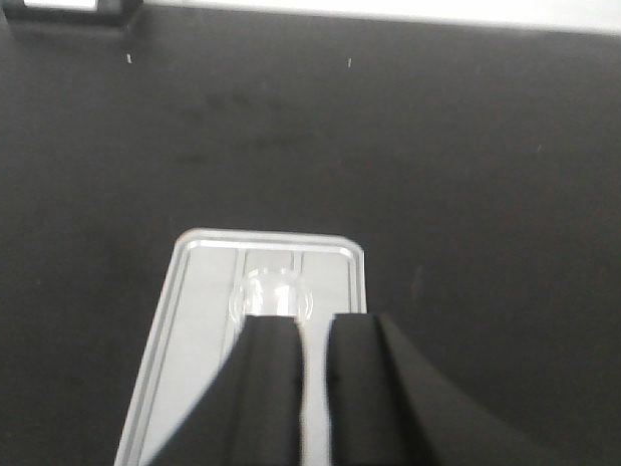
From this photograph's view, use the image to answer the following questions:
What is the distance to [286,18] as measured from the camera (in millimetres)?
668

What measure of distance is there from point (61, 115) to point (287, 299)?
0.32m

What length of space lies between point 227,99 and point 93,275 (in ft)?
0.81

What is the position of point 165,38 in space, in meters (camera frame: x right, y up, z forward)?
(-0.180, 0.241, 0.612)

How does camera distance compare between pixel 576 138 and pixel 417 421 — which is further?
pixel 576 138

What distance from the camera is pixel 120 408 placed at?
1.029ft

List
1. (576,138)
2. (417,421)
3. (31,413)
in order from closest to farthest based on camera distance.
(417,421) < (31,413) < (576,138)

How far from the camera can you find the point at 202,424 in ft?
0.24

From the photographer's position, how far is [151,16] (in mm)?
648

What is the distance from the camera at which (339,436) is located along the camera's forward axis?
0.259ft

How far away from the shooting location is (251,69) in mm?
575

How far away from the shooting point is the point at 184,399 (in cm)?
31.3

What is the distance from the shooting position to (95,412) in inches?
12.27

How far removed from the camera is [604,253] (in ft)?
1.38

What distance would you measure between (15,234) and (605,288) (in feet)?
1.54

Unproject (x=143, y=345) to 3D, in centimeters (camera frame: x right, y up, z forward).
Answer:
(-11.2, -7.6, 34.1)

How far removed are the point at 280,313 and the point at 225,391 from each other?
0.25m

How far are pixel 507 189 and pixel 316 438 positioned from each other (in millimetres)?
294

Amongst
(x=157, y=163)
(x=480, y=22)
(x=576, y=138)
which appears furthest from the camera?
(x=480, y=22)

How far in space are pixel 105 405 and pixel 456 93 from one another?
0.47 meters

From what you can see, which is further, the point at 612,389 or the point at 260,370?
the point at 612,389

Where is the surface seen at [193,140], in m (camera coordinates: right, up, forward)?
(-0.115, 0.091, 0.485)
